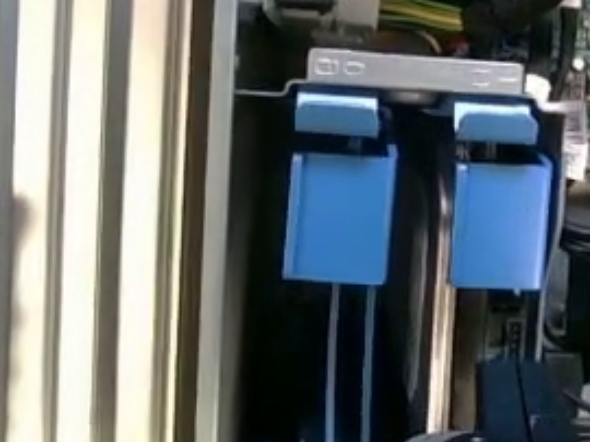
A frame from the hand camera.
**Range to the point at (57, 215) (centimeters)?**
34.3 cm

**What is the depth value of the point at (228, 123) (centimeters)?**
16.3 cm

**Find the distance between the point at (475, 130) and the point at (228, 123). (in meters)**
0.048 m

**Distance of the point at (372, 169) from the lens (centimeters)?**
17.6 cm

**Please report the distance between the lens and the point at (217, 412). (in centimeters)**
17.3 cm

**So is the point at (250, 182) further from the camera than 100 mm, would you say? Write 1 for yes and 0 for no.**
1

